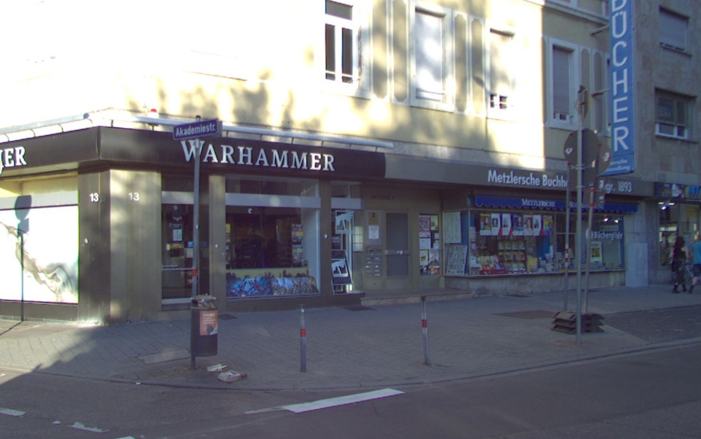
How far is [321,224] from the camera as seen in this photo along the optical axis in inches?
510

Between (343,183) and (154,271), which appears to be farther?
(343,183)

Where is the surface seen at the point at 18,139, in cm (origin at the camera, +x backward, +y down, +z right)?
(-1116, -168, -707)

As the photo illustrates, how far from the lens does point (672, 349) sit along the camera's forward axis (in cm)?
972

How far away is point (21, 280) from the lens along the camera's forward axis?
11.0 meters

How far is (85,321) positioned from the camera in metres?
10.2

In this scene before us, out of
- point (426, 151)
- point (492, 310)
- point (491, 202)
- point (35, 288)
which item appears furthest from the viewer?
point (491, 202)

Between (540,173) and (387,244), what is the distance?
5.08 meters

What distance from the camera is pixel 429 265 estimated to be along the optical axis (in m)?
16.2

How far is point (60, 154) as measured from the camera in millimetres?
9868

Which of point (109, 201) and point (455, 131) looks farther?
point (455, 131)

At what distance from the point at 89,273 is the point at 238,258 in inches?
170

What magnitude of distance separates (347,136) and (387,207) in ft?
8.82

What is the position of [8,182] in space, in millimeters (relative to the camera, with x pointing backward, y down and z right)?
(-11610, -824, -7610)

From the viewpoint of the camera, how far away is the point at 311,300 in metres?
12.6

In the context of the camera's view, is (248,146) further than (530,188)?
No

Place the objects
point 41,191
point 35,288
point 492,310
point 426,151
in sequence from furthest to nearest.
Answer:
point 426,151
point 492,310
point 41,191
point 35,288

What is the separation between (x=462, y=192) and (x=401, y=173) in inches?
111

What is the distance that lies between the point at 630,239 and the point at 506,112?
22.4 ft

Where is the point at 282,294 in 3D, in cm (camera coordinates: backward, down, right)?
(-1234, 162, -152)

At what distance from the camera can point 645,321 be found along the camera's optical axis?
13.0 m

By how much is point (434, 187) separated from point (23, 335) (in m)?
10.3

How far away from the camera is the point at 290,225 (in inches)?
644
